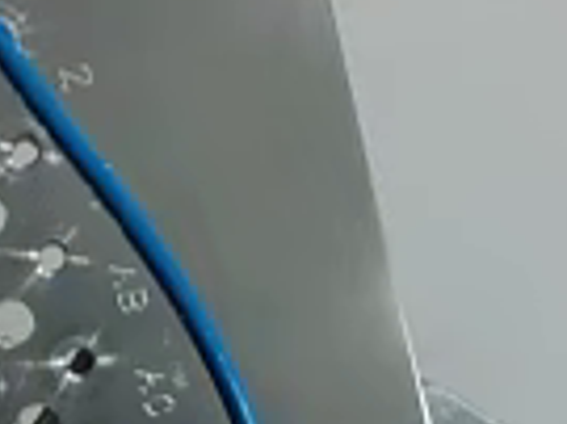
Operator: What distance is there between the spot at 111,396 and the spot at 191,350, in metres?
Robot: Approx. 0.017m
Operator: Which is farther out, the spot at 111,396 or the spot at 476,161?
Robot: The spot at 476,161
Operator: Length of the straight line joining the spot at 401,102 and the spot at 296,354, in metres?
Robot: Approx. 0.061m
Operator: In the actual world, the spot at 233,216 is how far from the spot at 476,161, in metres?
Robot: Approx. 0.060m
